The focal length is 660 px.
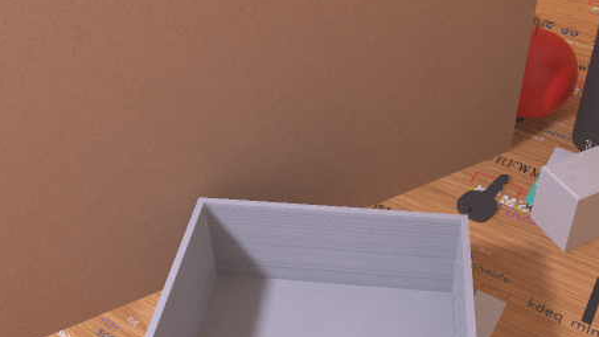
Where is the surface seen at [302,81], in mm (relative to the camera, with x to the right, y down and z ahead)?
(2, -47, 355)

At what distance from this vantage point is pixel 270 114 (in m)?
0.359

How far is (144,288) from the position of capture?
0.397m

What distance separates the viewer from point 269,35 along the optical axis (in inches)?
12.92

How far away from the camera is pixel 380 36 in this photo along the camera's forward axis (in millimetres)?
360

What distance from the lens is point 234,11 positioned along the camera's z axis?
31.2 centimetres

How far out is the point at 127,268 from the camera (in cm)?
38.2

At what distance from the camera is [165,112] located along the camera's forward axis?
0.330m

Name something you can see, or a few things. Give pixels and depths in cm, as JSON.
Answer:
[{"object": "key", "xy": [481, 201], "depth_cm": 43.8}, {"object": "block", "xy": [582, 197], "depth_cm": 37.7}]

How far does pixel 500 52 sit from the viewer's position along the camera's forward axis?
41.1 cm
